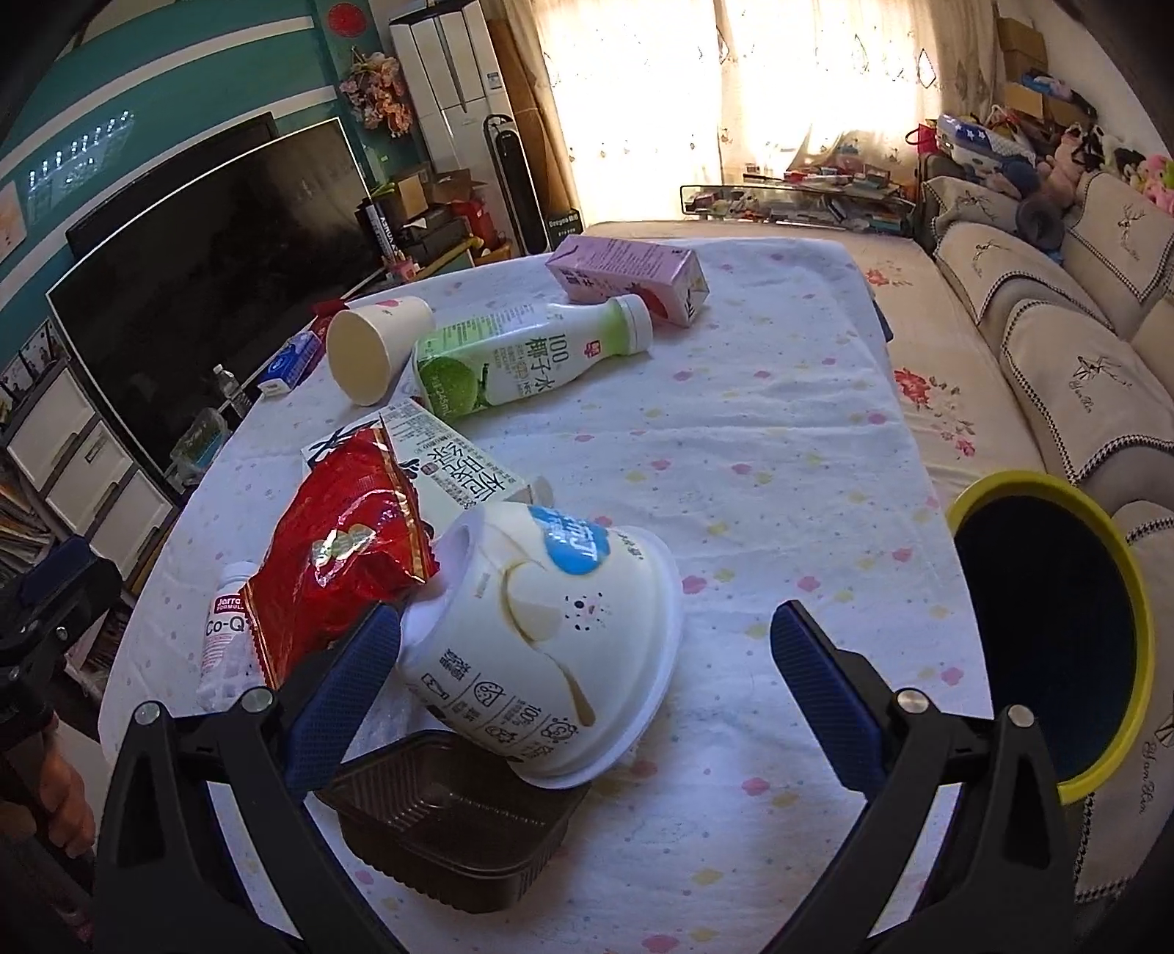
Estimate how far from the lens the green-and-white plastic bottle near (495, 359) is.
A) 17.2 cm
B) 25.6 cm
B
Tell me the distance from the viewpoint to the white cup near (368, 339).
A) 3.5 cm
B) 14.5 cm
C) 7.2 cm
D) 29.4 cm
D
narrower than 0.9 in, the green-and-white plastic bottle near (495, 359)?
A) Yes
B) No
B
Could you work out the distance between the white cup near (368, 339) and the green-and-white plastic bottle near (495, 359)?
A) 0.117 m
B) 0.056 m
A
